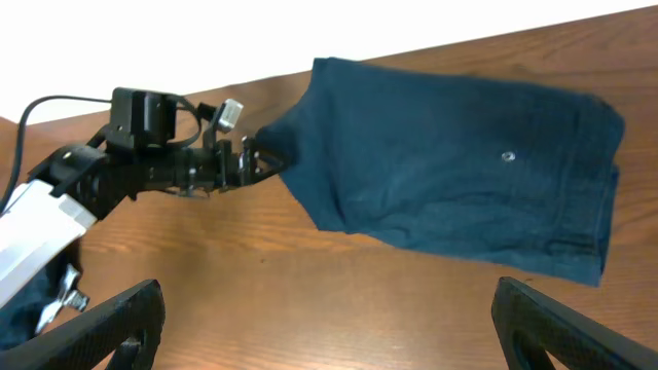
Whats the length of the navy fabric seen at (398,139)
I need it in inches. 20.5 inches
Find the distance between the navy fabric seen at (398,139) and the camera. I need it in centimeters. 51.8 centimeters
